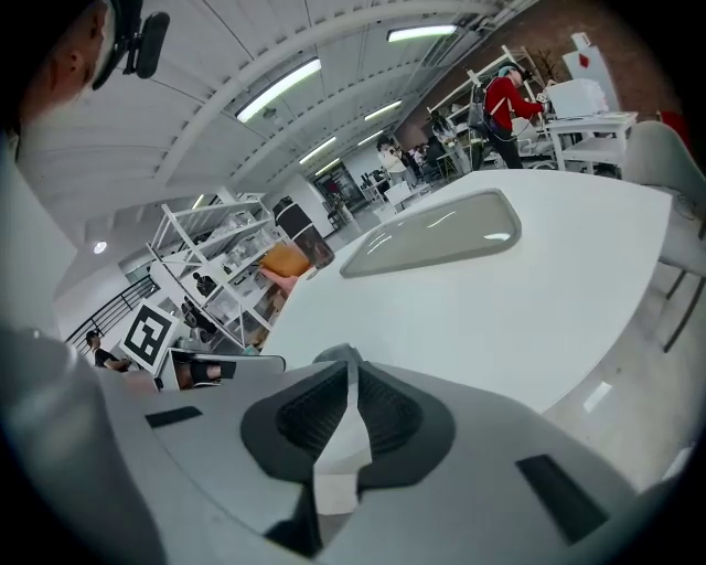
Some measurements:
Question: I'd like the distance from the camera to point [224, 322].
Answer: 1.72m from the camera.

Question: Give me the direct distance from point [278, 141] to point [273, 231].
Answer: Close to 2.01m.

Question: am i right that point [278, 405] is further from camera than point [361, 251]
Write 1 for yes and 0 for no.
Answer: 0

